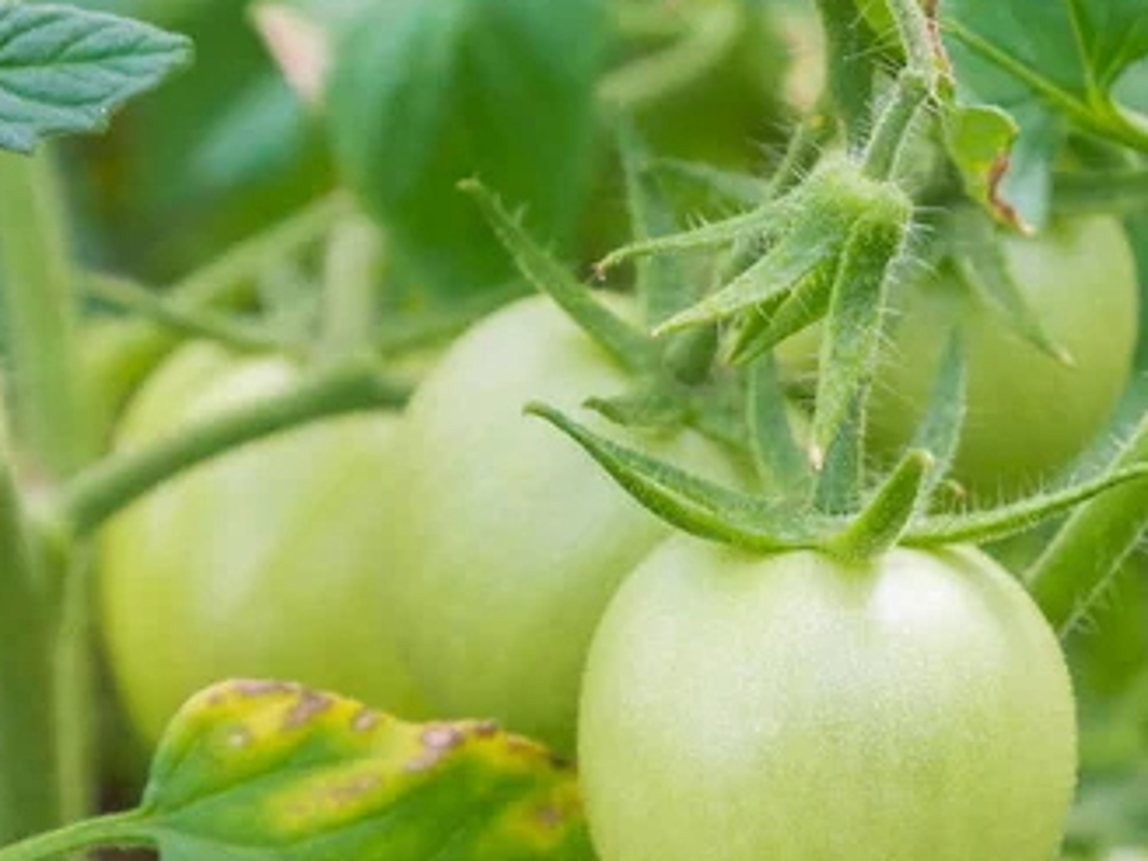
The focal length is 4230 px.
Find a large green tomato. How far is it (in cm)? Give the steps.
Location: (827, 771)
Edges: (586, 684), (1051, 855)
Span in pixels = sqrt((1051 - 586)**2 + (855 - 684)**2) = 495 px
Real span ~ 5.4 cm
Distance from the camera = focal length * real span / span in pixels = 4230 * 5.4 / 495 = 46.1 cm
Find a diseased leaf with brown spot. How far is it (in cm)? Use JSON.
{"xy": [379, 855], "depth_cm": 50.2}
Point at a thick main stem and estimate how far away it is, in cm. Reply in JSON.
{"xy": [40, 799], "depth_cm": 57.2}
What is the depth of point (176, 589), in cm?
62.3
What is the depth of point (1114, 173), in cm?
53.3
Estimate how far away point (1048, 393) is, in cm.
52.8
